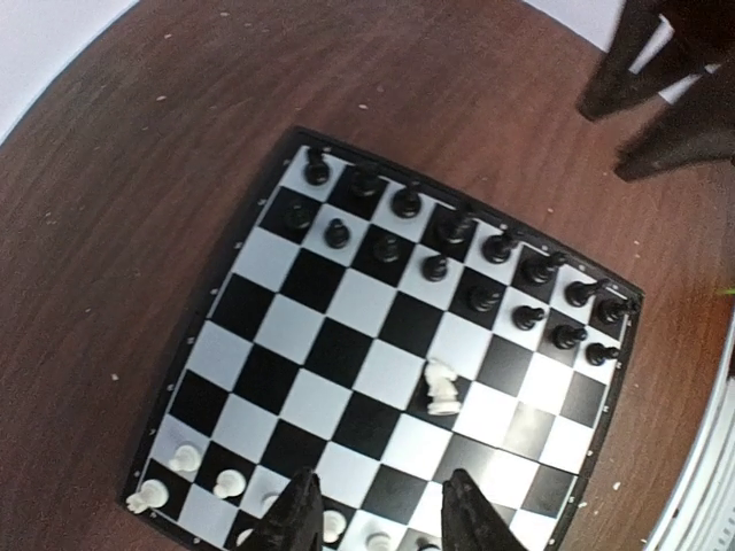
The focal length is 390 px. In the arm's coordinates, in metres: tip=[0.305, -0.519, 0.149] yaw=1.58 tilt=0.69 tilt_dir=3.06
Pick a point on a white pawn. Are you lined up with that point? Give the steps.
White pawn: pixel (152, 496)
Going straight down, the gripper lands at: (365, 435)
Gap right in the picture ≈ -0.128 m
Gap up in the picture ≈ -0.048 m
Picture right, in the arm's axes = (cos(yaw), sin(yaw)) = (cos(1.58), sin(1.58)) = (-0.009, 1.000)
Picture up, in the arm's axes = (-sin(yaw), cos(yaw)) = (-1.000, -0.009)
Move = gap right × picture right + gap up × picture up = -0.128 × (-0.009, 1.000) + (-0.048) × (-1.000, -0.009) = (0.049, -0.128) m
Target = tip + move = (0.305, -0.519) + (0.049, -0.128) = (0.354, -0.647) m
Length of the move = √(0.049² + (-0.128)²) = 0.137 m
Lined up (within 0.02 m)? 0.137 ≥ 0.02, so no
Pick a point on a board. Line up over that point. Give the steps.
Board: pixel (310, 341)
Going straight down, the gripper lands at: (365, 435)
Gap right in the picture ≈ -0.033 m
Gap up in the picture ≈ 0.053 m
Picture right, in the arm's axes = (cos(yaw), sin(yaw)) = (cos(1.58), sin(1.58)) = (-0.009, 1.000)
Picture up, in the arm's axes = (-sin(yaw), cos(yaw)) = (-1.000, -0.009)
Move = gap right × picture right + gap up × picture up = -0.033 × (-0.009, 1.000) + 0.053 × (-1.000, -0.009) = (-0.053, -0.033) m
Target = tip + move = (0.305, -0.519) + (-0.053, -0.033) = (0.252, -0.552) m
Length of the move = √((-0.053)² + (-0.033)²) = 0.062 m
Lined up before the move (within 0.02 m)? 0.062 ≥ 0.02, so no
